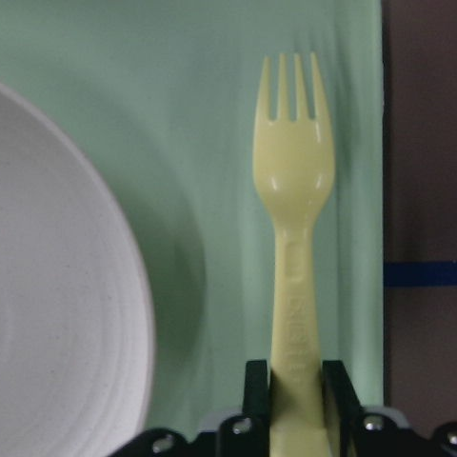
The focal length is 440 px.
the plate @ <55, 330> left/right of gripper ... Left
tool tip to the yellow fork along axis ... 1 cm
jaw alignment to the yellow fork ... 0 cm left and 9 cm up
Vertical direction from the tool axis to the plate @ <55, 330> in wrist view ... Up
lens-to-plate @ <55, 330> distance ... 18 cm
